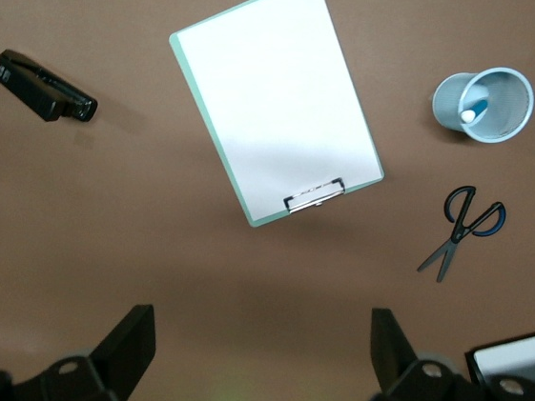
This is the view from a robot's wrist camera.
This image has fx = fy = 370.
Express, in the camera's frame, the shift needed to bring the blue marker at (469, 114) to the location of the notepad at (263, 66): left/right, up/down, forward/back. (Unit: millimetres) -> left: 247 mm, up: 88 mm, forward: 102 mm
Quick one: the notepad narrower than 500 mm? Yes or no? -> yes
